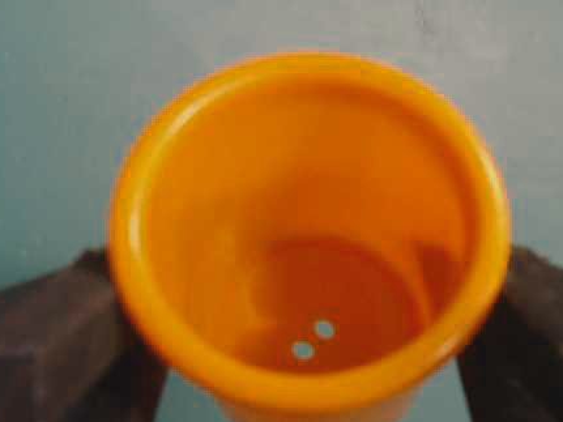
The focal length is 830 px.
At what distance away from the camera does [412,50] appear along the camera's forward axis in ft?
0.979

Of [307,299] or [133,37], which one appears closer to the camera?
[307,299]

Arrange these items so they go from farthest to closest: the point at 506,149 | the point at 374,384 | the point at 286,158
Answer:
the point at 506,149, the point at 286,158, the point at 374,384

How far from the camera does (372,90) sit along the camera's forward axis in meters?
0.127

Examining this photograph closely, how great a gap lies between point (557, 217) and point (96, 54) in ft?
0.553

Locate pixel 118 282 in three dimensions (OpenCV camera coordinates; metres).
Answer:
(-0.022, 0.010, 0.111)

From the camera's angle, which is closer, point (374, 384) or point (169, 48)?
point (374, 384)

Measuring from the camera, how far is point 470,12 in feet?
1.031

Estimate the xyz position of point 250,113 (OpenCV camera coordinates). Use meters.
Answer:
(-0.005, -0.016, 0.133)

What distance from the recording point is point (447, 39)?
30.4 cm

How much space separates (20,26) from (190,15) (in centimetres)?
6.2

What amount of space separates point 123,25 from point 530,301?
0.239 meters

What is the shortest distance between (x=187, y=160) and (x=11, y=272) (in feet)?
0.440

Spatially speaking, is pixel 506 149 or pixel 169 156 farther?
pixel 506 149

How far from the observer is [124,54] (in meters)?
0.300

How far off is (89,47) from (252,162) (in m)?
0.180

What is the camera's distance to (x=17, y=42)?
0.303m

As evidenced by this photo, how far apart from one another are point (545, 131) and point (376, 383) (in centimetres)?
19.5

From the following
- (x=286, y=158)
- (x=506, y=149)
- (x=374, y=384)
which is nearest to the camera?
(x=374, y=384)

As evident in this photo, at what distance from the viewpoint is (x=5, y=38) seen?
0.304m

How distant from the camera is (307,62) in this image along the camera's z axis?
12.9cm

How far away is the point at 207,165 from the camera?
0.444 ft

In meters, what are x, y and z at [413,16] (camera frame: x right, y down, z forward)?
(0.049, -0.073, 0.311)
